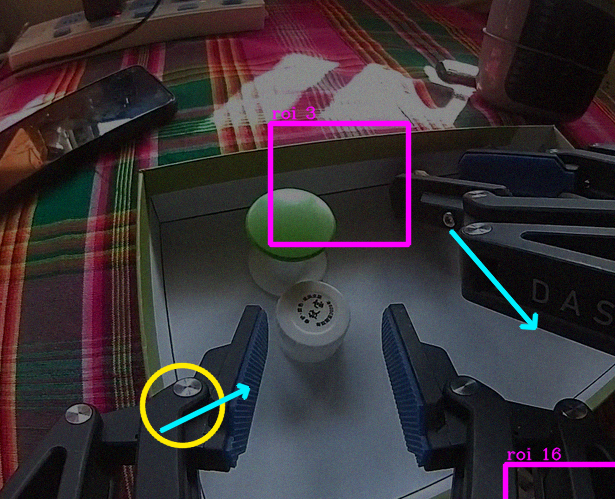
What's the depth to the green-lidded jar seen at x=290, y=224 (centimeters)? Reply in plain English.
The picture puts the green-lidded jar seen at x=290, y=224 at a depth of 13.6 cm.

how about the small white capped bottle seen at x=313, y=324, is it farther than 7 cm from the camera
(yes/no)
Yes.

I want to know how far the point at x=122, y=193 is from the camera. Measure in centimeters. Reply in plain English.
The camera depth at the point at x=122, y=193 is 17.8 cm.

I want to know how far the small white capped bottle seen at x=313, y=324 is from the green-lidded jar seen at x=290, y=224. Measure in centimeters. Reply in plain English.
The vector from the small white capped bottle seen at x=313, y=324 to the green-lidded jar seen at x=290, y=224 has a length of 3.7 cm.

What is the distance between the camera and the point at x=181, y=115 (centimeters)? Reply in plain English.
Relative to the camera, the point at x=181, y=115 sits at a depth of 21.5 cm.

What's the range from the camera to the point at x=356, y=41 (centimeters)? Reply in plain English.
The camera sees the point at x=356, y=41 at a depth of 30.0 cm.

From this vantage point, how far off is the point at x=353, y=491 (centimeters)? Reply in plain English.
The point at x=353, y=491 is at a depth of 11.1 cm.

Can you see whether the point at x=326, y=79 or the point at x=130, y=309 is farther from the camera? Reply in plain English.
Comparing the point at x=130, y=309 and the point at x=326, y=79, the more distant object is the point at x=326, y=79.

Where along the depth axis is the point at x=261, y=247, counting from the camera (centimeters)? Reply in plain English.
The estimated depth of the point at x=261, y=247 from the camera is 13.1 cm.

